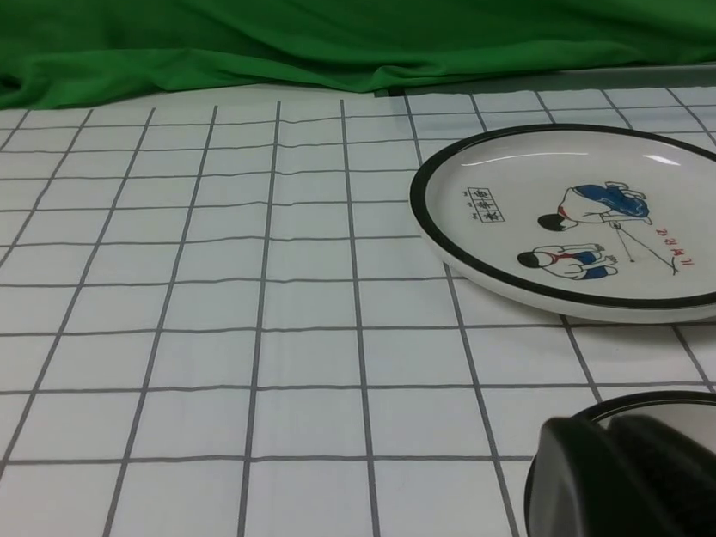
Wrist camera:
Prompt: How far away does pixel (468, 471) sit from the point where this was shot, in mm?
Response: 293 millimetres

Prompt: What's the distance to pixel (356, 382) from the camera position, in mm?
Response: 332 millimetres

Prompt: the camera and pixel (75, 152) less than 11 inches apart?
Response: no

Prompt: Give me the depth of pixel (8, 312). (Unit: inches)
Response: 14.6 inches

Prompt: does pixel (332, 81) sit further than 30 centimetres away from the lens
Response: yes

